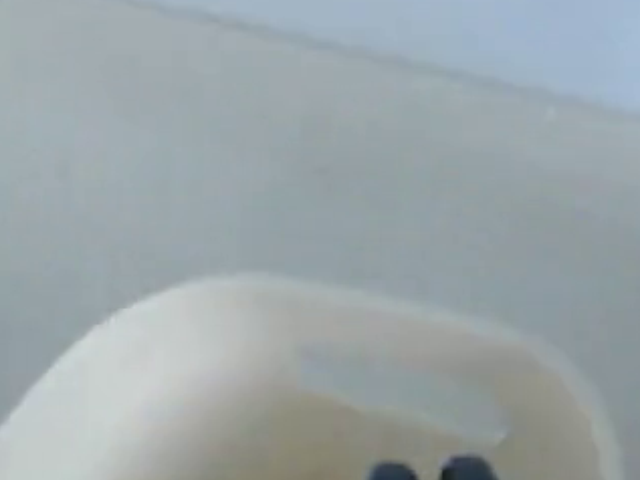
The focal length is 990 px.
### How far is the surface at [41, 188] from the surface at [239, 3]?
Approx. 0.178 metres.

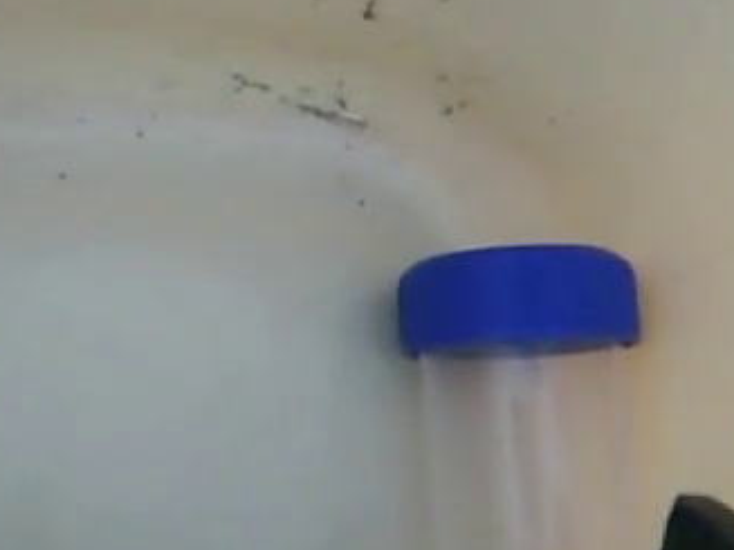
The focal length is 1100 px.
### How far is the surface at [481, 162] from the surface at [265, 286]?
Approx. 0.040 metres.

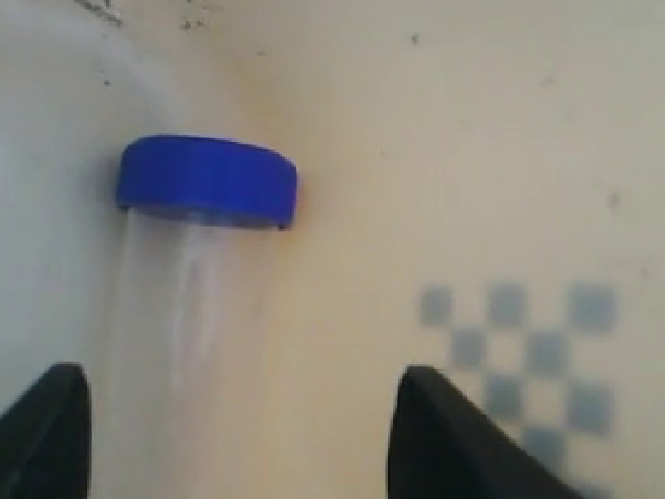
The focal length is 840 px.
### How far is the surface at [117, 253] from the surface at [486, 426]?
Approx. 0.079 metres.

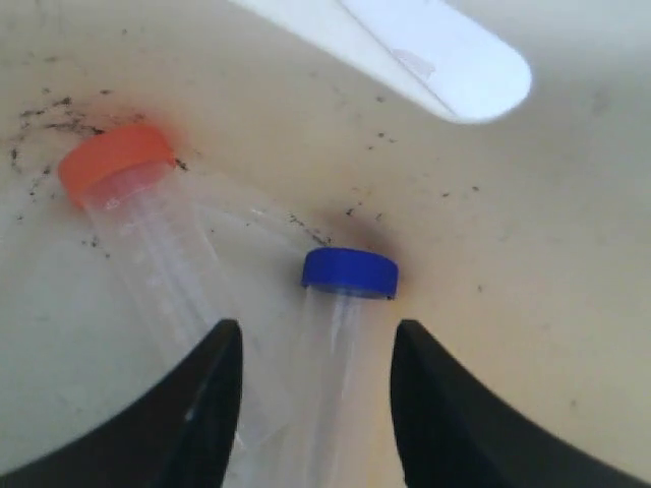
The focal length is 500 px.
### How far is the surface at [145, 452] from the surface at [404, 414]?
Approx. 0.058 metres.

